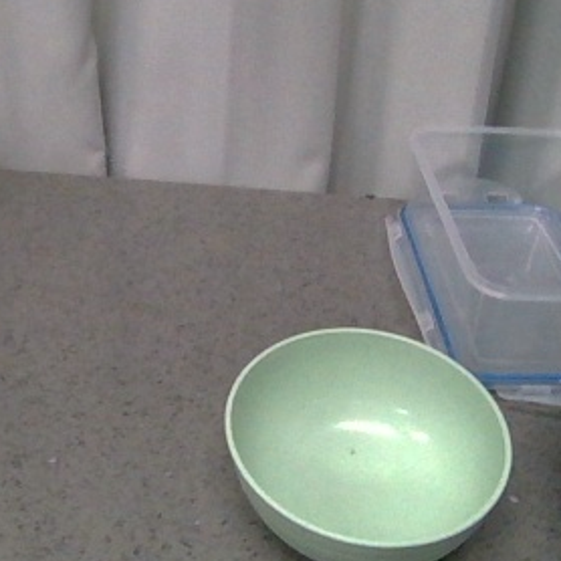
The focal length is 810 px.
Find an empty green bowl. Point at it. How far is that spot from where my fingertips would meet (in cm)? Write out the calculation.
Where the fingertips would meet: at (271, 378), depth ≈ 10.0 cm
Empty green bowl: at (370, 449), depth ≈ 43.2 cm
Ahead = object depth − fingertip depth = 43.2 − 10.0 = 33.2 cm
Right of the fingertips ≈ 7.9 cm
Down from the fingertips ≈ 11.3 cm
Total distance = √(ahead² + right² + down²) = √(33.2² + 7.9² + 11.3²) = 35.9 cm
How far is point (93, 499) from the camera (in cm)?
41.5
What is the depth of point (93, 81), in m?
0.656
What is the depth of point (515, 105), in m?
0.650
